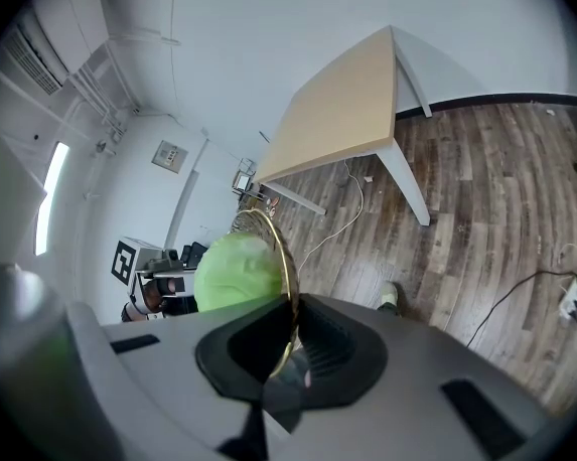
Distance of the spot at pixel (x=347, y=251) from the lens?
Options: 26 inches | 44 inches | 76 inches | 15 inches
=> 44 inches
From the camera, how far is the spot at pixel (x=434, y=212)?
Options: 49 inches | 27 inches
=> 27 inches
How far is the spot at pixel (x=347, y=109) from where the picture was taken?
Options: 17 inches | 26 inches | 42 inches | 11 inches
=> 17 inches
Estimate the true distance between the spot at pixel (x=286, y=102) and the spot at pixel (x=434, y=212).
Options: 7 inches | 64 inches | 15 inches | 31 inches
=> 64 inches
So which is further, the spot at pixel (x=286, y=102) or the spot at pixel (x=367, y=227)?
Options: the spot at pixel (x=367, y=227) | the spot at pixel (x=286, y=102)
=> the spot at pixel (x=286, y=102)
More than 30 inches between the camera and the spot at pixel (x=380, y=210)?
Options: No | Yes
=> Yes
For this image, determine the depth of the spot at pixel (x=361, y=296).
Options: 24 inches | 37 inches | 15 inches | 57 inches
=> 37 inches
